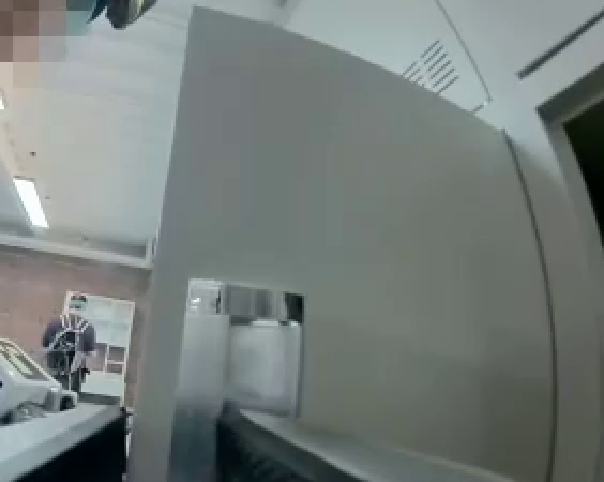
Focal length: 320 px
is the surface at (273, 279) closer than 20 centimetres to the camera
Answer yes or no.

yes

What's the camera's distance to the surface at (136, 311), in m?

4.231 metres

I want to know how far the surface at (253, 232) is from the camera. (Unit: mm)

113 millimetres

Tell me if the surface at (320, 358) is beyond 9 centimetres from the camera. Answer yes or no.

yes

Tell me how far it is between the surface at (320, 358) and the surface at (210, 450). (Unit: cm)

4.8 centimetres

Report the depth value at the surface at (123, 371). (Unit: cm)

387.6 centimetres

